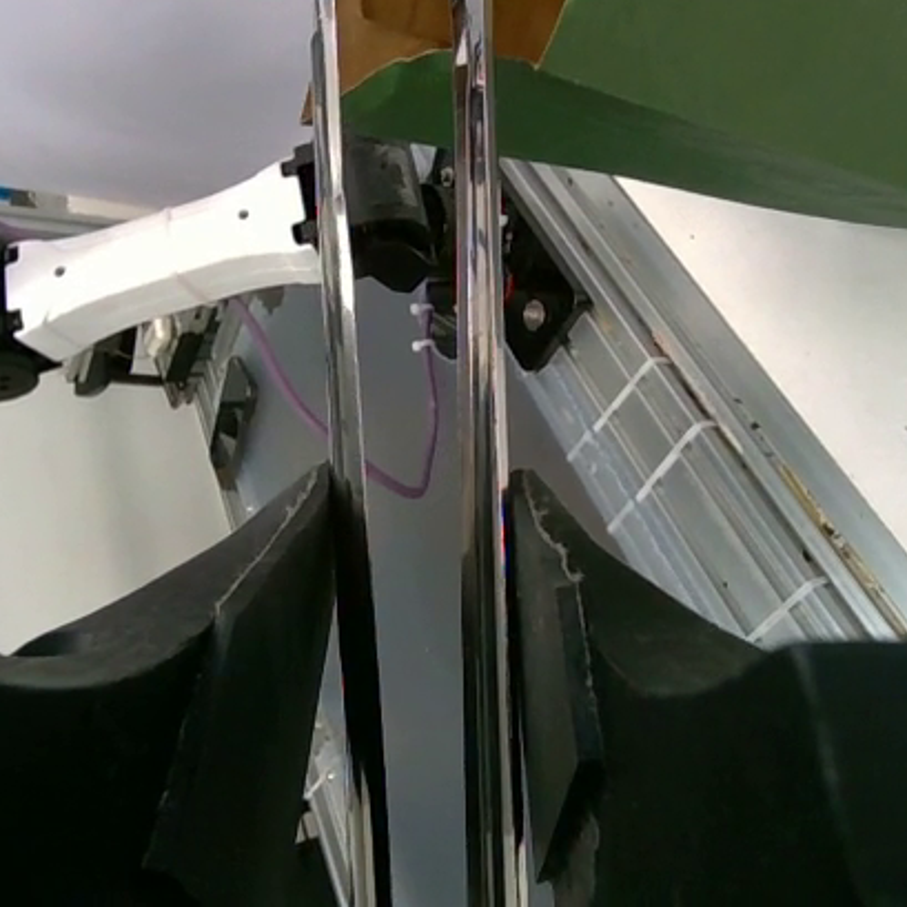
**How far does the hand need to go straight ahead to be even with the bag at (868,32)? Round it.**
Around 0.11m

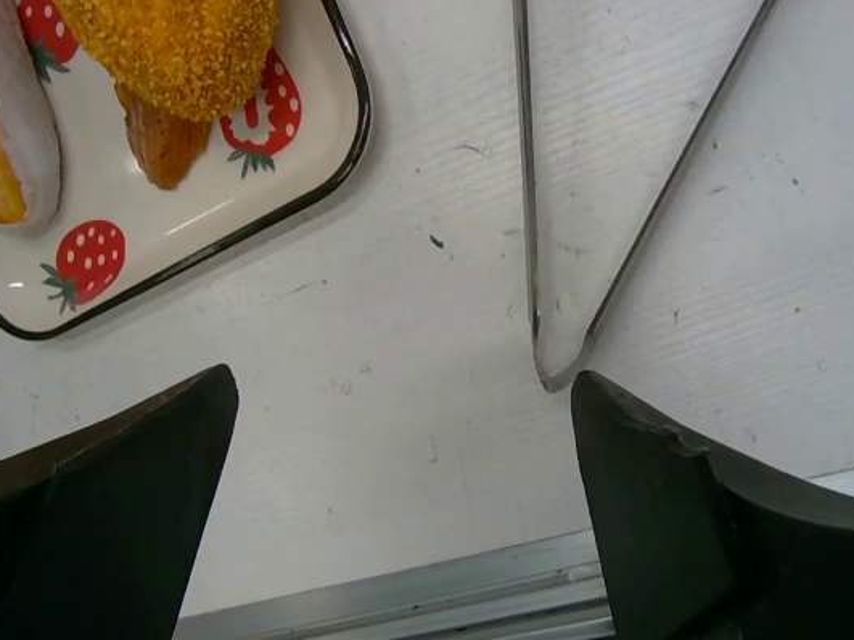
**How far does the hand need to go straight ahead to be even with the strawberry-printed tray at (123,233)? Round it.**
Around 0.17m

